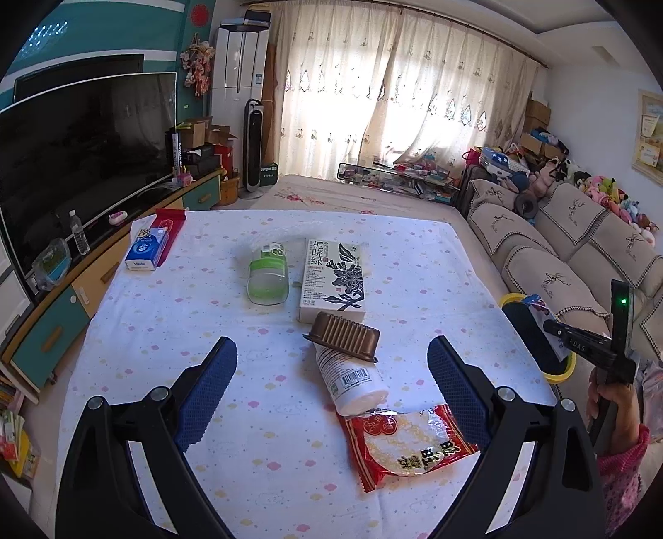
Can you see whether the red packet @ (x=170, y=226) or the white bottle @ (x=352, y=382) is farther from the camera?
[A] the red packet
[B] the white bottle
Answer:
[A] the red packet
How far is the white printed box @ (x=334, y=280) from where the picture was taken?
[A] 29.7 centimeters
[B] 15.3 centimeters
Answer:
[A] 29.7 centimeters
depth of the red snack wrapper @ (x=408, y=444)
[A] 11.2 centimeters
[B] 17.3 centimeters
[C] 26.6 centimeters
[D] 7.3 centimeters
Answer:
[B] 17.3 centimeters
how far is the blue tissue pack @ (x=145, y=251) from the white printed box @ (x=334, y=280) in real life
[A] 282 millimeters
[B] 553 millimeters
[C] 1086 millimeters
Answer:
[A] 282 millimeters
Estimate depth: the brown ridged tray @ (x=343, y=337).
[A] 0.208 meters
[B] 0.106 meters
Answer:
[A] 0.208 meters
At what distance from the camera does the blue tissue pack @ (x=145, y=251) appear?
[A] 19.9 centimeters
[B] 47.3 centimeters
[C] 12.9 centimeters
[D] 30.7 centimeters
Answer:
[D] 30.7 centimeters
